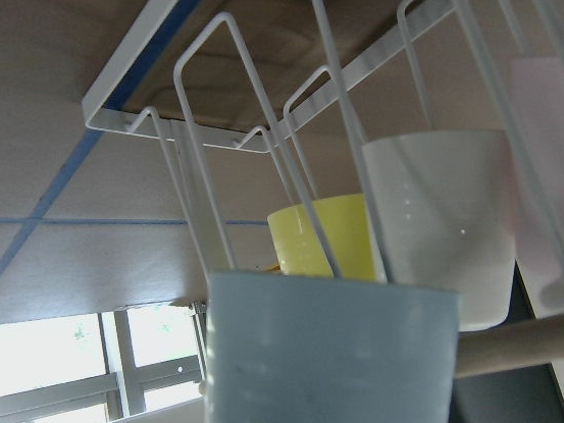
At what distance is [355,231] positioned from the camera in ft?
0.785

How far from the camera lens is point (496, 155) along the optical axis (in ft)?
0.613

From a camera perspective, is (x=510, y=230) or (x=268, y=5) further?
(x=268, y=5)

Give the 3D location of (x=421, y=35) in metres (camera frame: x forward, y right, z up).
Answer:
(0.275, 0.080, 0.101)

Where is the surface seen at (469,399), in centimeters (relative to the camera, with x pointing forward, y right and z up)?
(63.4, 25.3, -25.3)

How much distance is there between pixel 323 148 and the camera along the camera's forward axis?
1.266 feet

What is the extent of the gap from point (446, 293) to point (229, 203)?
363 millimetres

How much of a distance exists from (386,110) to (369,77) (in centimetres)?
5.5

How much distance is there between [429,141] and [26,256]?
1.321 feet

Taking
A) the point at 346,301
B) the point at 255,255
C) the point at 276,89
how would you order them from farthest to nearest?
the point at 255,255, the point at 276,89, the point at 346,301

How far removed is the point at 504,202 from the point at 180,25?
6.30 inches

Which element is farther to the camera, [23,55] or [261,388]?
[23,55]

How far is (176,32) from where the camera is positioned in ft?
0.724

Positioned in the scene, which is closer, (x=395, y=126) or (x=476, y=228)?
(x=476, y=228)

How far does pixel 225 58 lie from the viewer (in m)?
0.247

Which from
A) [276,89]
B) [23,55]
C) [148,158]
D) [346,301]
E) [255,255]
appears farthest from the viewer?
[255,255]

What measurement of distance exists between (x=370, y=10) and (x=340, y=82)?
0.102 metres

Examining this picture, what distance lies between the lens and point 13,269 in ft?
1.551

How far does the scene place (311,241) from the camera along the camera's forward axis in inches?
9.73

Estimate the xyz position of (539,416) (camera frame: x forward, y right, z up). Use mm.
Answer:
(550, 301, -240)

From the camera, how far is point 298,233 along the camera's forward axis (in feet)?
0.829

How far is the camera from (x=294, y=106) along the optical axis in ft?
1.017

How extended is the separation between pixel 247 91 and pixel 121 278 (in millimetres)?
411
